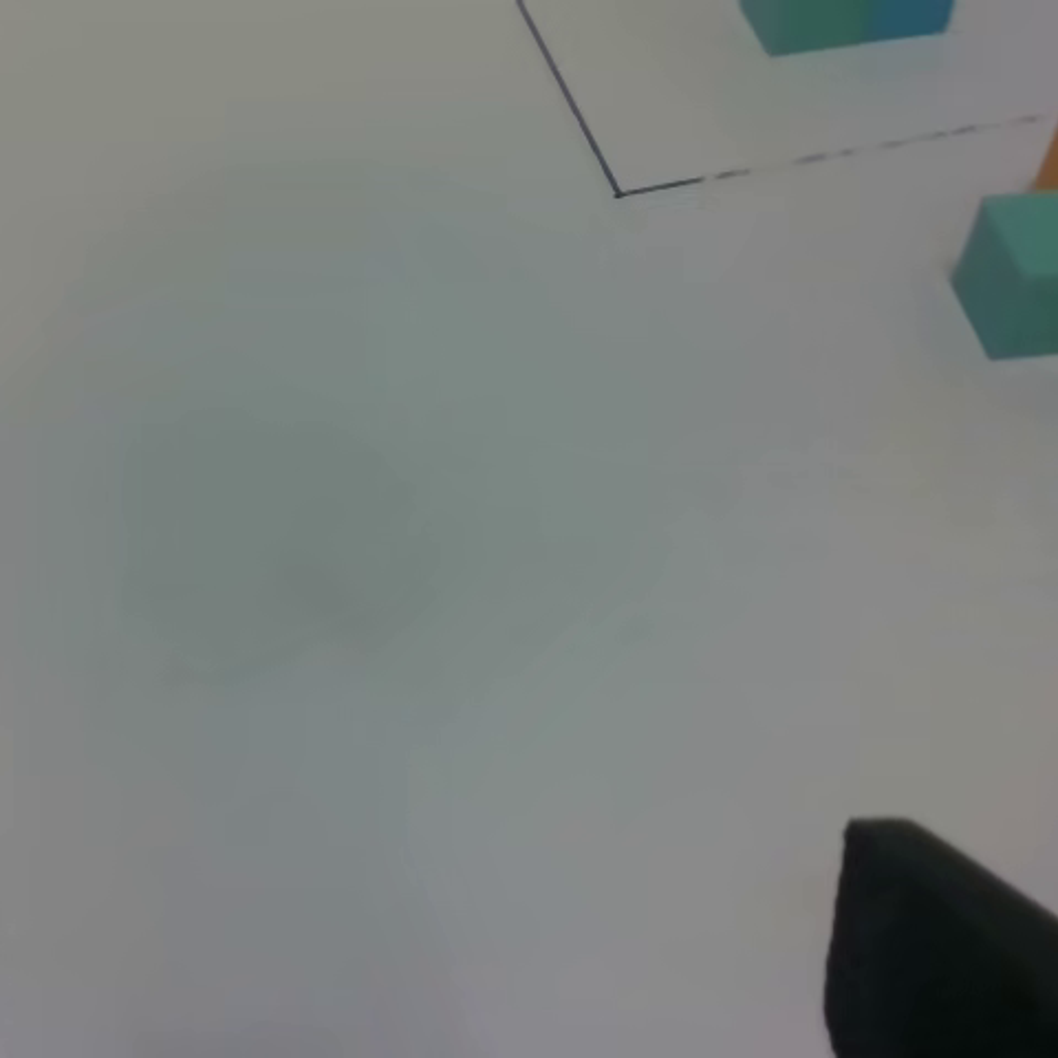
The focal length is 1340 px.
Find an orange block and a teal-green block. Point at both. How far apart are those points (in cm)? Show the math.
Orange block: at (1054, 177), depth ≈ 51.2 cm
Teal-green block: at (1015, 270), depth ≈ 47.3 cm
Gap in the image plane ≈ 5.4 cm
Depth gap = 51.2 - 47.3 = 3.9 cm
Straight-line distance = sqrt(gap in the image plane^2 + depth gap^2) = sqrt(5.4^2 + 3.9^2) = 6.7 cm
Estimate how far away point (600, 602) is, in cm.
42.7
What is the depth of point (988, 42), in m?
0.583
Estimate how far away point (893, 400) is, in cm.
47.0
